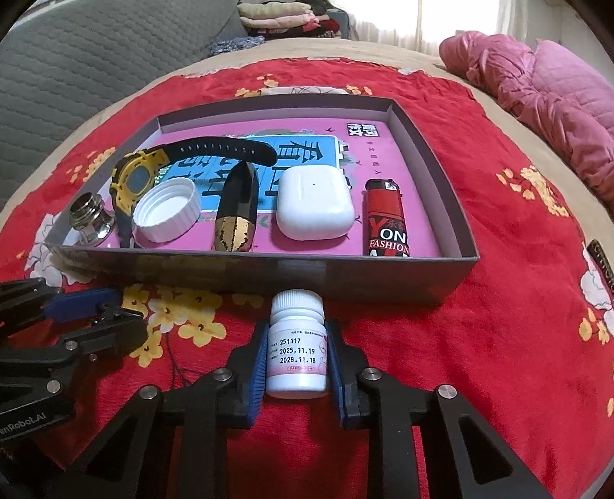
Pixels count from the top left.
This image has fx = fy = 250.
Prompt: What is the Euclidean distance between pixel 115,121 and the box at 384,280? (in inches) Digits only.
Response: 22.4

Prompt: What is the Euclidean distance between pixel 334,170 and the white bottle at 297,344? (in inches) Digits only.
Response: 4.3

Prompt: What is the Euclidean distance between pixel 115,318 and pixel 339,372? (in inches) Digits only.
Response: 4.7

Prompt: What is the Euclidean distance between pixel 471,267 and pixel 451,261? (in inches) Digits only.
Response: 0.6

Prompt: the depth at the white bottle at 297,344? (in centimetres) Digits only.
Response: 9.2

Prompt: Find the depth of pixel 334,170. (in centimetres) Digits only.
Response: 15.3

